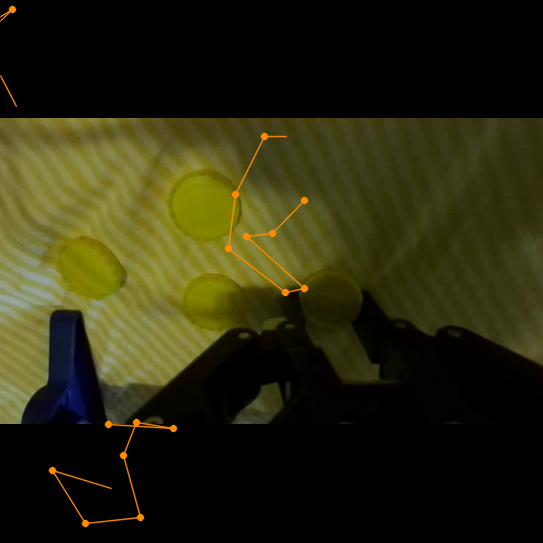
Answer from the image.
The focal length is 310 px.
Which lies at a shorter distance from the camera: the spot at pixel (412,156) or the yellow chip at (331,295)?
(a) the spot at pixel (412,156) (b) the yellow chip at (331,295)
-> (a)
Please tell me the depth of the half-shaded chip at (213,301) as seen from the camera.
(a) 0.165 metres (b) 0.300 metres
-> (a)
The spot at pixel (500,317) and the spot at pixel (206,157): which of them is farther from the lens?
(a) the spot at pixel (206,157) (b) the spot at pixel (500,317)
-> (b)
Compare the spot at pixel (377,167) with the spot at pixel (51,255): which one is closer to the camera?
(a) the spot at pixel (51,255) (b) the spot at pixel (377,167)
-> (b)
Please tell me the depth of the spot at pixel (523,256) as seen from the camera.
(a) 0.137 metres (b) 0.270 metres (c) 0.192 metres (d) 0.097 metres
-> (a)
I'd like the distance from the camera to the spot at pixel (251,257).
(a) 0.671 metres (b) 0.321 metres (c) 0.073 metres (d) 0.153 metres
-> (d)
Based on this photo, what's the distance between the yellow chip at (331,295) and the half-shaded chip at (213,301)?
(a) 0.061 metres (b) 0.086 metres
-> (a)
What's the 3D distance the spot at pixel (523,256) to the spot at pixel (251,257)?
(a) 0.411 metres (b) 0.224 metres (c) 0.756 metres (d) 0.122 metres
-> (d)
